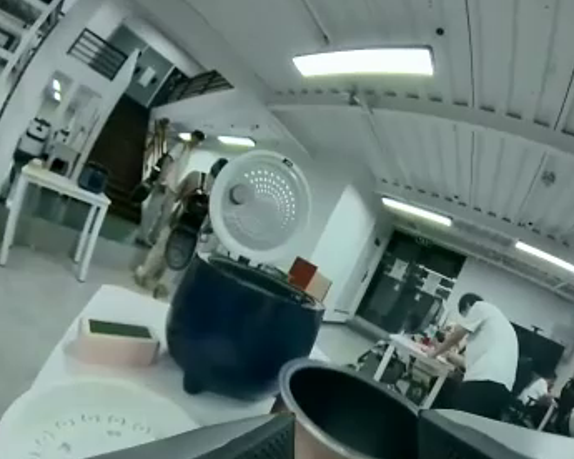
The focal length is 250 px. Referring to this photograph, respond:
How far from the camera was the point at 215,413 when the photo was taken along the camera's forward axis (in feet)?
1.102

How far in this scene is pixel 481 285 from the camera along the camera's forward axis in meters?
3.645

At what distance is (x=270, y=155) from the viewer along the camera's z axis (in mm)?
624

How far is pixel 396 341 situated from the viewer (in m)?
1.775

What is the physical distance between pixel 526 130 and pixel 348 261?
3.427 metres

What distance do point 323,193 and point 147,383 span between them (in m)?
3.837

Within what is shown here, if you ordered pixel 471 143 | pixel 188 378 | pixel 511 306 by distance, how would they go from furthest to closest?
pixel 511 306
pixel 471 143
pixel 188 378

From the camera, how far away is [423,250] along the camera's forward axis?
4220 mm

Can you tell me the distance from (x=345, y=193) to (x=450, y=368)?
9.668ft

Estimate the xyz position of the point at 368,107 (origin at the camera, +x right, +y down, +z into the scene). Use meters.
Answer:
(0.764, -1.283, 2.463)

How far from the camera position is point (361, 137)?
11.212 feet

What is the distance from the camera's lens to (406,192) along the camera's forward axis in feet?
12.972

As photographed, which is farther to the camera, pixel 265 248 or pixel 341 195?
pixel 341 195

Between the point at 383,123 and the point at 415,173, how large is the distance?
1031 millimetres

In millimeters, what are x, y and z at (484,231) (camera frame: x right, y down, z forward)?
(3331, -116, 3499)

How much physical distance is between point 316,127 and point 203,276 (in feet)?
12.537

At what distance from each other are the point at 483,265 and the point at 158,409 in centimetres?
516.7

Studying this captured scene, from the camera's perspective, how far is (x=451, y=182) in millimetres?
3037

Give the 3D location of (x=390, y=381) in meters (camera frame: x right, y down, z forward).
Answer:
(0.837, 1.289, 1.747)

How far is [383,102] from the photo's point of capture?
2.415 metres

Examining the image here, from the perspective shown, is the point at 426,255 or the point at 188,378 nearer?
the point at 188,378

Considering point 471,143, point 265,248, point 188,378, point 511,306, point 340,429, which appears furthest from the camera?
point 511,306

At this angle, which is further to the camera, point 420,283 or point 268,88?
point 420,283
